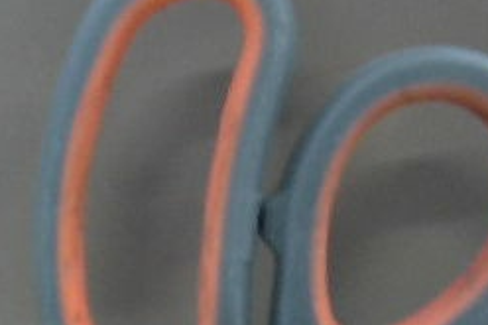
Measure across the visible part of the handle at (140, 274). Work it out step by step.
Actual span: about 3.8 cm
Edges: (38, 263), (247, 286)
Span in pixels = sqrt((247 - 38)^2 + (286 - 263)^2) = 210 px
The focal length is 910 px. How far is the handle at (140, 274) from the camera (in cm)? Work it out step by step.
Depth = focal length * actual span / span in pixels = 910 * 3.8 / 210 = 16.5 cm
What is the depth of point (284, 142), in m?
0.181
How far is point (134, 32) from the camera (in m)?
0.164
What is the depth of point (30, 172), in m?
0.184
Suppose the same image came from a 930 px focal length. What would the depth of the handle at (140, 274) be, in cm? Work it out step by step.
Depth = focal length * actual span / span in pixels = 930 * 3.8 / 210 = 16.8 cm
